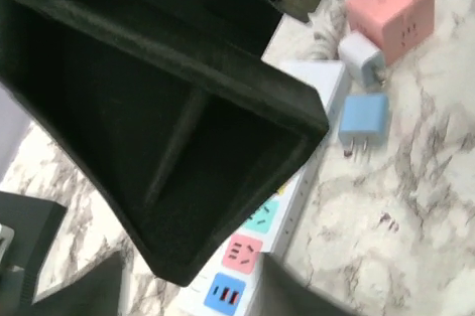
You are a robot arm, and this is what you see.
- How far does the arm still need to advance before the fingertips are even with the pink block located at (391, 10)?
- Around 30.7 centimetres forward.
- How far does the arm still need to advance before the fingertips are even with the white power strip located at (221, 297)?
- Around 9.6 centimetres forward.
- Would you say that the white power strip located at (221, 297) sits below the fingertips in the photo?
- Yes.
